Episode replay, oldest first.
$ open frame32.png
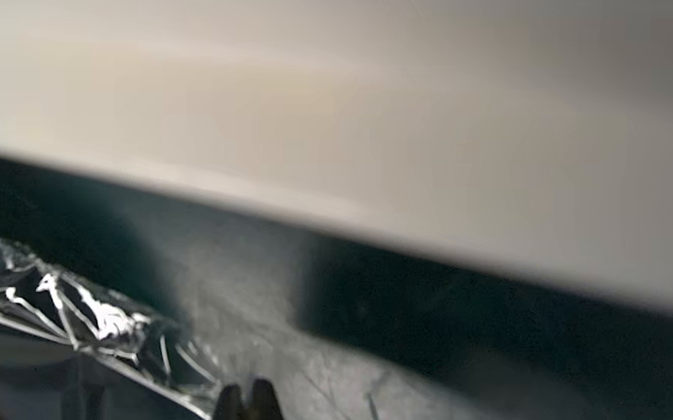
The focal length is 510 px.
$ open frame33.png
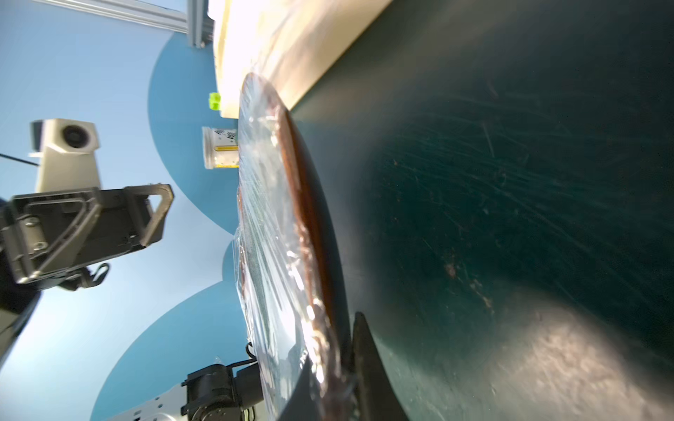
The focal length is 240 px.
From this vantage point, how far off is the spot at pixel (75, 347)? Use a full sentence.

From the lens, the spot at pixel (75, 347) is about 23.0 in away.

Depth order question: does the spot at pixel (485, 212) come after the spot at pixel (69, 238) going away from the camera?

no

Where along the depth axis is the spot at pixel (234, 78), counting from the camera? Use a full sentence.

The estimated depth of the spot at pixel (234, 78) from the camera is 9.1 in.

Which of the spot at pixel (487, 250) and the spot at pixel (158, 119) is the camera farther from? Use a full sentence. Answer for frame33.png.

Measured from the camera, the farther of the spot at pixel (487, 250) and the spot at pixel (158, 119) is the spot at pixel (158, 119).

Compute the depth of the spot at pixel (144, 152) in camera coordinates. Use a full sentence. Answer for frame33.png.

The spot at pixel (144, 152) appears at a camera distance of 24.9 in.

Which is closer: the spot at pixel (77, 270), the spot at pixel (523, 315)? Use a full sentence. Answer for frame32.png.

Between the spot at pixel (77, 270) and the spot at pixel (523, 315), the one that comes first in depth is the spot at pixel (523, 315).

